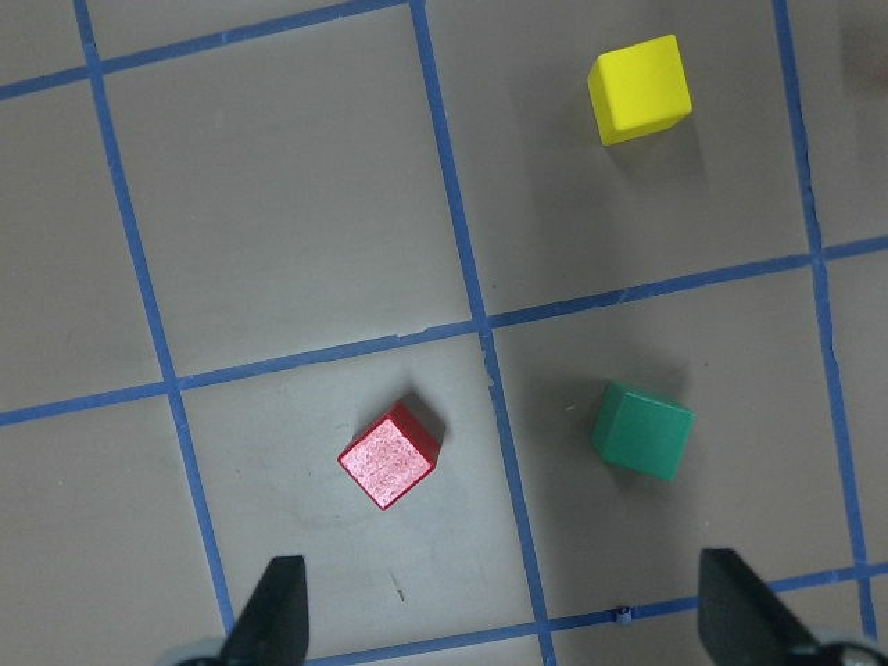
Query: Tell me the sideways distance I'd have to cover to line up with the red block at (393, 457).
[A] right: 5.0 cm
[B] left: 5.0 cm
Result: [B] left: 5.0 cm
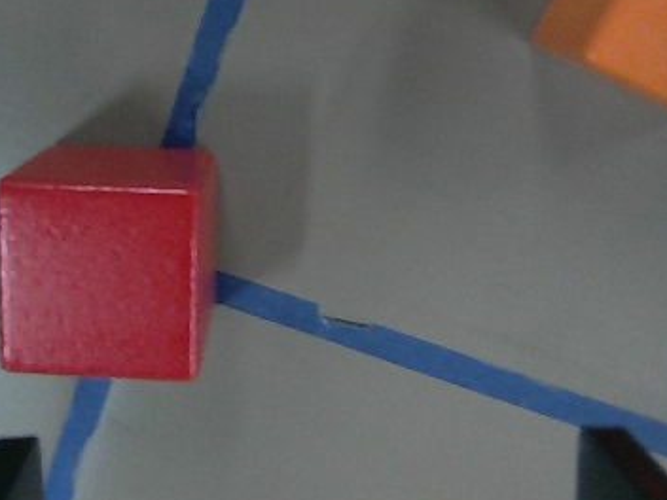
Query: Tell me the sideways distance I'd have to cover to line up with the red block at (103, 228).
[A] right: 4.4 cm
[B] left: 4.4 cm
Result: [B] left: 4.4 cm
